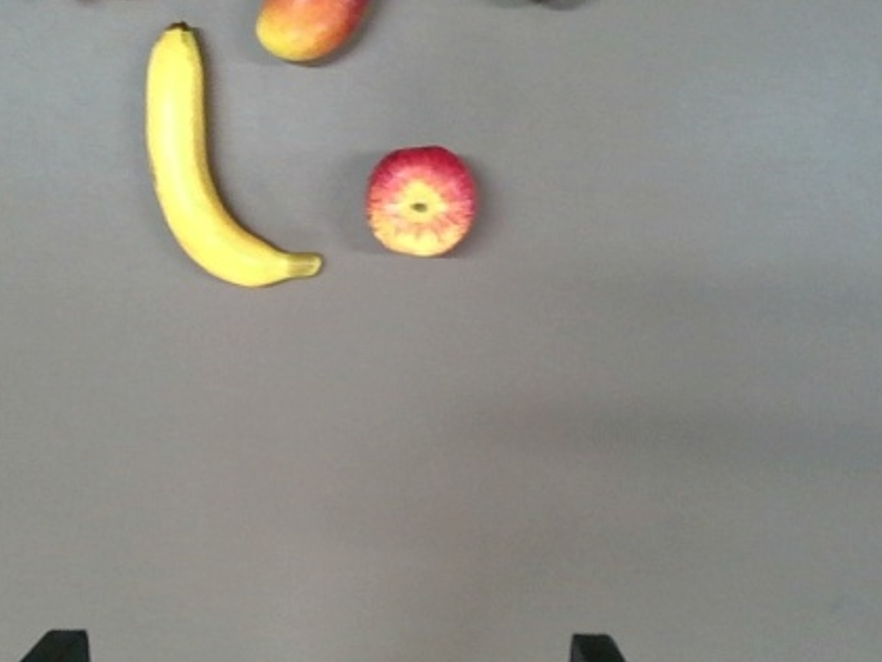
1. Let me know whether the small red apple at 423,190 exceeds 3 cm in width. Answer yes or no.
yes
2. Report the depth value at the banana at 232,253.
57 cm
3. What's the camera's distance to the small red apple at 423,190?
52 cm
